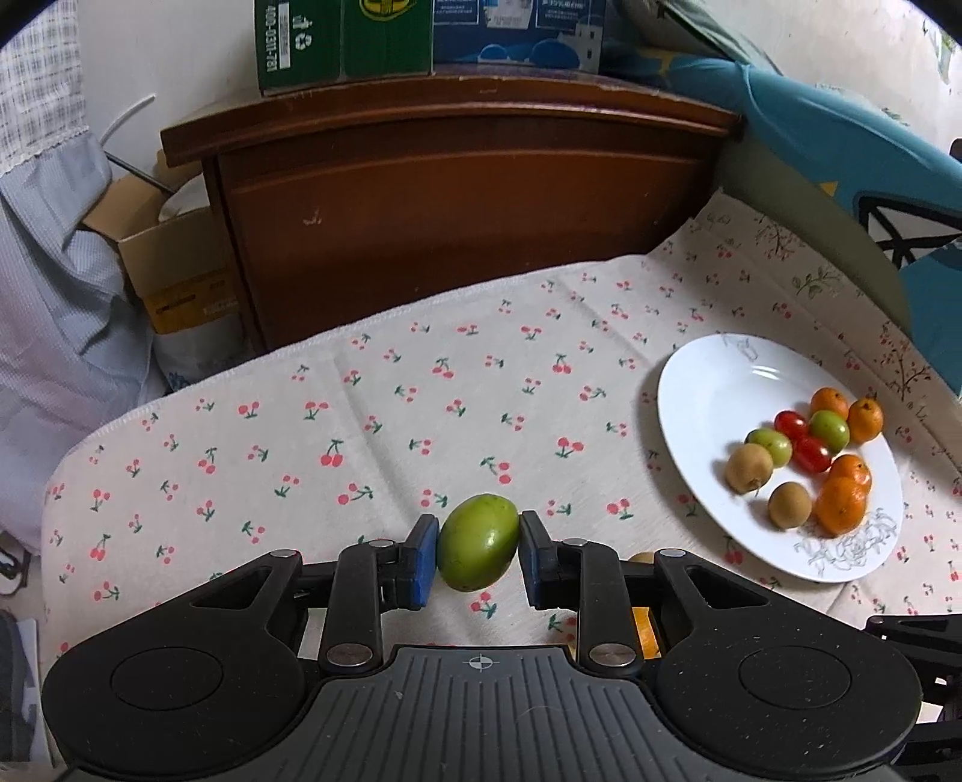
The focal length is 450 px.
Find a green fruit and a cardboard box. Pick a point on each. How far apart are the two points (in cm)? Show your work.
Green fruit: pixel (479, 533), depth ~ 13.4 cm
Cardboard box: pixel (398, 33), depth ~ 20.3 cm
Gap across the image ~ 28.1 cm
Depth gap = 20.3 - 13.4 = 6.9 cm
Distance = sqrt(gap across the image**2 + depth gap**2) = sqrt(28.1**2 + 6.9**2) = 28.9 cm
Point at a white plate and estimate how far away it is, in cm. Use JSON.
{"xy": [723, 387], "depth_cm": 28.2}
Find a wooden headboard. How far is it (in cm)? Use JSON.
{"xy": [359, 199], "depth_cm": 29.2}
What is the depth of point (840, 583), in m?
0.182
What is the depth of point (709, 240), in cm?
37.0
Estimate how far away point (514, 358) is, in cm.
29.0
